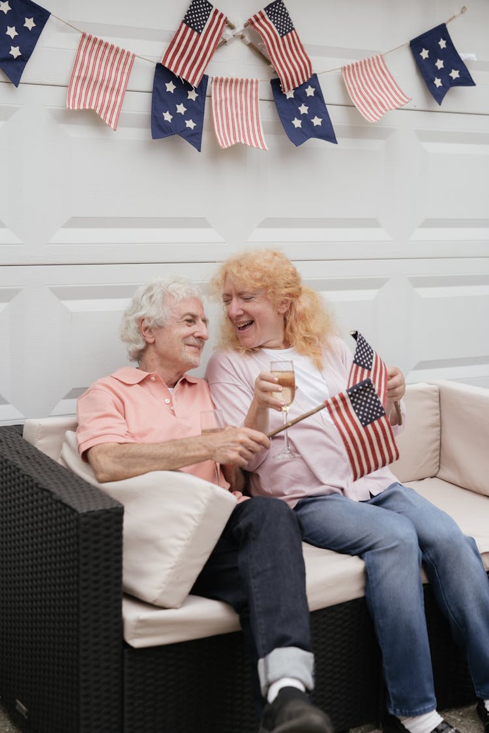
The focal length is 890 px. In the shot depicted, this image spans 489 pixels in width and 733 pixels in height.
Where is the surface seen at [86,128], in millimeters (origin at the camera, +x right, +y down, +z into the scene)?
(-516, -779, 2898)

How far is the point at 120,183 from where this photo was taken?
2.98 m

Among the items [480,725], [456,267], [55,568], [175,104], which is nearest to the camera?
[55,568]

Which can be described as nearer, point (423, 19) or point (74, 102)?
point (74, 102)

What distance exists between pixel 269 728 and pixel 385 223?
215cm

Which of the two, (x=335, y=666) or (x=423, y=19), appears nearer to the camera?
(x=335, y=666)

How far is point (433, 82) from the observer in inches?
137

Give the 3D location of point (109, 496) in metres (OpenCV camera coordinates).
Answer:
(-0.33, 0.32, 2.16)

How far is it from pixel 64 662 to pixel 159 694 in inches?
9.3

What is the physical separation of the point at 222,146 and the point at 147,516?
142cm

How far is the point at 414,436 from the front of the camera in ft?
10.9

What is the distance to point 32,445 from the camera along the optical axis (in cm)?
260

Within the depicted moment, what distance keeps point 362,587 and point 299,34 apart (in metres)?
2.00

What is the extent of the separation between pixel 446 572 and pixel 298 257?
1359 mm

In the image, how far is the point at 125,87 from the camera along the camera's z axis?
2912mm

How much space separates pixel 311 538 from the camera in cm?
256

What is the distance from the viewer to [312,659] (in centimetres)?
205

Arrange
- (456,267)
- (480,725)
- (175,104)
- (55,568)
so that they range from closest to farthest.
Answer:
(55,568)
(480,725)
(175,104)
(456,267)

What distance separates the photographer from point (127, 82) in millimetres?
2926

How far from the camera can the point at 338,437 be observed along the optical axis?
110 inches

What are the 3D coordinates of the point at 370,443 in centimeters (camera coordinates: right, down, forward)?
(36, 22, 252)

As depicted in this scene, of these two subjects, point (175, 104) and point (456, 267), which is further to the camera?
point (456, 267)

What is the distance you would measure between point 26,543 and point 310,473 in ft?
2.88
